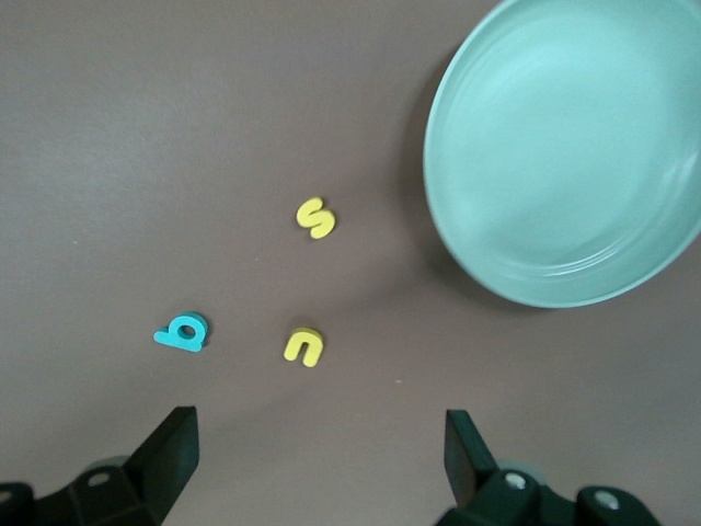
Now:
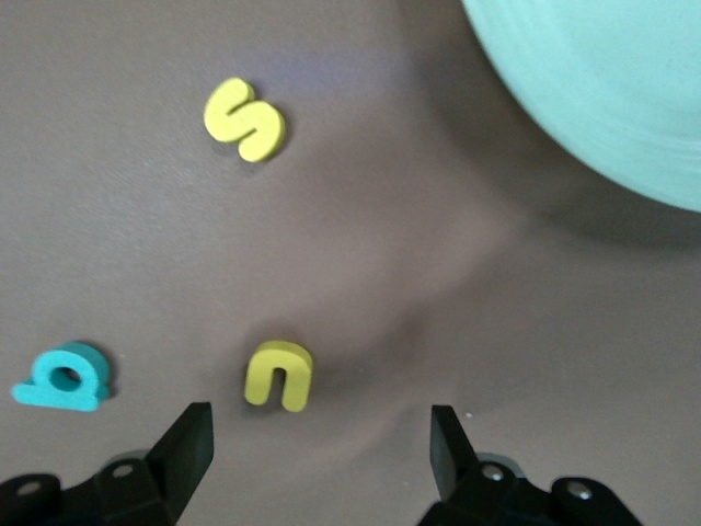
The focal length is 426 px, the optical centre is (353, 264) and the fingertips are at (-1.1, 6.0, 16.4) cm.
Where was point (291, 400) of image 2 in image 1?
[308, 360]
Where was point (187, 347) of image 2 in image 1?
[256, 324]
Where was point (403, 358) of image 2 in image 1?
[370, 344]
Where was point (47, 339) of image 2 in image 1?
[182, 308]
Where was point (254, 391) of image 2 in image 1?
[289, 353]
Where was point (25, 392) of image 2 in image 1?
[161, 336]
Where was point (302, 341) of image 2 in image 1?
[319, 329]
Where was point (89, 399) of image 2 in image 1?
[196, 345]
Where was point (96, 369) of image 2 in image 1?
[205, 329]
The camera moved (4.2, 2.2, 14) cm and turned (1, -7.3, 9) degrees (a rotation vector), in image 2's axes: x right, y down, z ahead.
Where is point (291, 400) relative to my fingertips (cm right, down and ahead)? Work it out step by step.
In image 1: (308, 360)
Lens distortion: small
With the camera's turn undone = (308, 360) rotated by (-1, 7.3, -9) degrees = (378, 369)
Disparity in x = 378 - 291 = 87 px
Pixels from centre = 378 - 353 = 25 px
Depth = (focal length × move right - pixels from centre × move ahead) / disparity = (426 × 4.2 - 25 × 14) / 87 = (1789.2 - 350) / 87 = 1439.2 / 87 = 16.5 cm
Right of the camera = (x - centre x) × depth / focal length = (291 - 353) × 16.5 / 426 = -2.4 cm
Down from the camera = (y - centre y) × depth / focal length = (400 - 264) × 16.5 / 426 = 5.3 cm
Offset = (right, down, depth) - fingertips = (-2.4, 5.3, 16.5) - (-1.1, 6.0, 16.4) = (-1.3, -0.7, 0.1) cm
Between the fingers? yes
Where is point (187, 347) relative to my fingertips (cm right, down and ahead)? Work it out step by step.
In image 1: (256, 324)
Lens distortion: small
With the camera's turn undone = (256, 324) rotated by (-1, 7.3, -9) degrees = (322, 340)
Disparity in x = 322 - 187 = 135 px
Pixels from centre = 322 - 353 = -31 px
Depth = (focal length × move right - pixels from centre × move ahead) / disparity = (426 × 4.2 - (-31) × 14) / 135 = (1789.2 - (-434)) / 135 = 2223.2 / 135 = 16.5 cm
Right of the camera = (x - centre x) × depth / focal length = (187 - 353) × 16.5 / 426 = -6.4 cm
Down from the camera = (y - centre y) × depth / focal length = (347 - 264) × 16.5 / 426 = 3.2 cm
Offset = (right, down, depth) - fingertips = (-6.4, 3.2, 16.5) - (-1.1, 6.0, 16.4) = (-5.3, -2.8, 0.1) cm
Between the fingers? no
